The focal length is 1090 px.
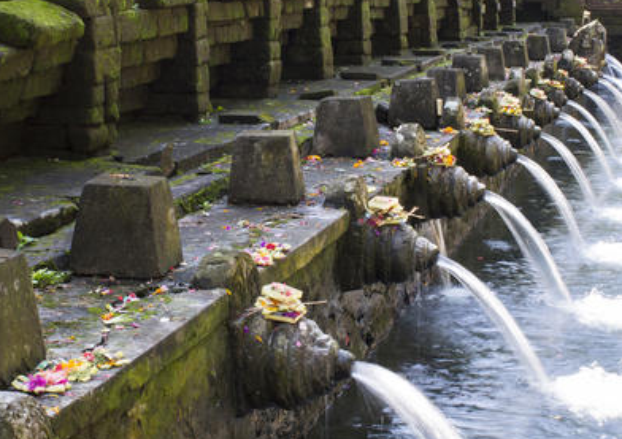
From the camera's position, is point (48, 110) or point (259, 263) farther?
point (48, 110)

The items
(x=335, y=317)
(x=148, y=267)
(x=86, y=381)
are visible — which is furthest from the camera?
(x=335, y=317)

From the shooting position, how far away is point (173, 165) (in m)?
7.21

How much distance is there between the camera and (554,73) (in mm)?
15919

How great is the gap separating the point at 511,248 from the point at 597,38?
1250 cm

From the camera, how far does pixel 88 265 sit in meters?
4.86

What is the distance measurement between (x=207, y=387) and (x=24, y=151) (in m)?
3.49

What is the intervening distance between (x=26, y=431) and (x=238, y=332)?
1594 millimetres

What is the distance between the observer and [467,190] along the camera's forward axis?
777cm

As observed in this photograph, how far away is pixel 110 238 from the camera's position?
4.84 metres

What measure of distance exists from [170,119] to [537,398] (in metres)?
4.11

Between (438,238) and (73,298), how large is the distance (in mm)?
4660

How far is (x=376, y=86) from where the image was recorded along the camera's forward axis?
479 inches

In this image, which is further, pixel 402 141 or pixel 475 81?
pixel 475 81

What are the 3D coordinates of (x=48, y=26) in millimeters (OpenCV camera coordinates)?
(-1562, -1151, 6489)

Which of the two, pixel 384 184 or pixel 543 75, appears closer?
pixel 384 184

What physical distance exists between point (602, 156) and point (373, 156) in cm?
723

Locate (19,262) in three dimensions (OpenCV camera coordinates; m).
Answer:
(-0.96, 0.14, 3.62)

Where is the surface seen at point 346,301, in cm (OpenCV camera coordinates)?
(21, 49, 655)

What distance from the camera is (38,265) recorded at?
483cm

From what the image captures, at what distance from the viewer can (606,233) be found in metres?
10.8

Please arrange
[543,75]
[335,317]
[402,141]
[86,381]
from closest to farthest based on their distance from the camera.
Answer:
[86,381] → [335,317] → [402,141] → [543,75]

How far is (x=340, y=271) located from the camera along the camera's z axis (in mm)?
6340
